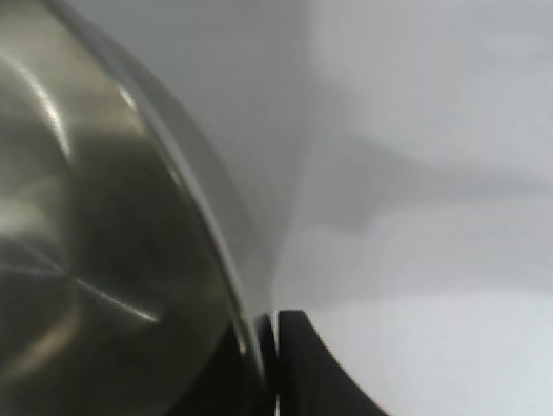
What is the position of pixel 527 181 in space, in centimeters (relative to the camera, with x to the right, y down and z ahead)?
(6.7, -0.7, 14.7)

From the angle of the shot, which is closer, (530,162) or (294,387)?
(294,387)

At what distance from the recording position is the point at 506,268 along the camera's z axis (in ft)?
0.49

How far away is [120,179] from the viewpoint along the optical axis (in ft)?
0.55

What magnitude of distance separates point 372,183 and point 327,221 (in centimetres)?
1.7

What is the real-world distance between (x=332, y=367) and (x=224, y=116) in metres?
0.10

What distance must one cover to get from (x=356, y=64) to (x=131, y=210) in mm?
80

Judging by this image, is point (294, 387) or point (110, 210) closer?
point (294, 387)

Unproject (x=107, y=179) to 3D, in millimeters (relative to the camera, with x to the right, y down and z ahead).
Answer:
(-52, -9, 166)

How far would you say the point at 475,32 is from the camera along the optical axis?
147 mm

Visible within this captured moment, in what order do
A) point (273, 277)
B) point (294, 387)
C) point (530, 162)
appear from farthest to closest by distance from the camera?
1. point (273, 277)
2. point (530, 162)
3. point (294, 387)

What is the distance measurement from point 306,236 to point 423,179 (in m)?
0.04

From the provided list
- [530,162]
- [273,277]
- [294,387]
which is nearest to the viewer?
[294,387]

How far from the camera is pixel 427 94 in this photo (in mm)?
151

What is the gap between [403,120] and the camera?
0.504ft

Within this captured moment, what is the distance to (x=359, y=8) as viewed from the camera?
15.3 centimetres

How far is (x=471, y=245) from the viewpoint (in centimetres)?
15.2

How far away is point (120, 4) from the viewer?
172mm

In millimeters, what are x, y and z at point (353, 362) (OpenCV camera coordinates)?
(23, 47, 165)

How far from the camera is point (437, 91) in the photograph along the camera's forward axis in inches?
5.92

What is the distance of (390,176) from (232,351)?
0.08 m

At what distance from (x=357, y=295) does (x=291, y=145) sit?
49 millimetres
